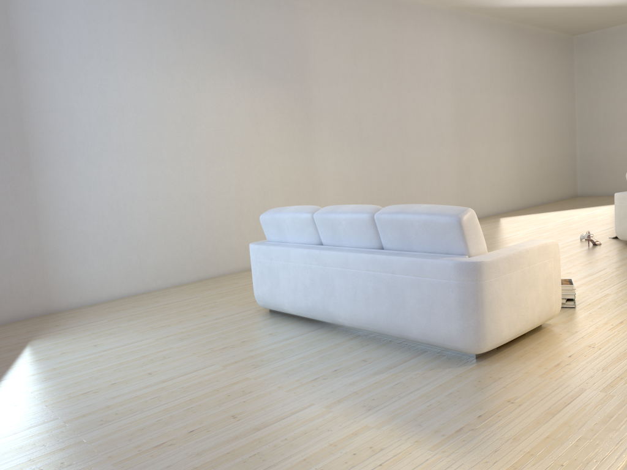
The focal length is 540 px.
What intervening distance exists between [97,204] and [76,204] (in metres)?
0.20

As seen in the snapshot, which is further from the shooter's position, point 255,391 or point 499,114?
point 499,114

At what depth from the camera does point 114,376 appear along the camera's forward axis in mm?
3231

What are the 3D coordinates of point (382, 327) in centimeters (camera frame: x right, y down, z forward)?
(43, 58, 338)

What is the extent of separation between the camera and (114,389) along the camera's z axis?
9.89 ft

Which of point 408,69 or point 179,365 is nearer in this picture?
point 179,365

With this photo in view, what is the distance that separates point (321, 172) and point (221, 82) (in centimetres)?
180

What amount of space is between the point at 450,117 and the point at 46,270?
668 cm

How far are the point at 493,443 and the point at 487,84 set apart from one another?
883cm

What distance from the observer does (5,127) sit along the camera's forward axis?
4.73m

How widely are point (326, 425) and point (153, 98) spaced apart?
4.30 meters

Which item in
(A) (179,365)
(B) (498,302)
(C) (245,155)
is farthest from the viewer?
(C) (245,155)

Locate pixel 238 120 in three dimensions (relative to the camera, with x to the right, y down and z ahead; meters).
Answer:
(-0.87, -1.34, 6.32)

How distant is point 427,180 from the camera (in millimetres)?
8737

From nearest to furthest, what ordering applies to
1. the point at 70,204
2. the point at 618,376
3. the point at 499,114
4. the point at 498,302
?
the point at 618,376 < the point at 498,302 < the point at 70,204 < the point at 499,114

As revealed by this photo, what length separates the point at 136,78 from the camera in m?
5.50

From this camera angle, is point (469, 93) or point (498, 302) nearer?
point (498, 302)

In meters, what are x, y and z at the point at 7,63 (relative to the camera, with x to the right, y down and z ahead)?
(-2.67, -1.49, 4.72)

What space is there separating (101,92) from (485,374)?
4.38 m

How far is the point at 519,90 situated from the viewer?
10.6 metres

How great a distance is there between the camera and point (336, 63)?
24.0 ft

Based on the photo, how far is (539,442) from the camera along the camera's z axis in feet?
6.88

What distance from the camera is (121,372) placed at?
129 inches
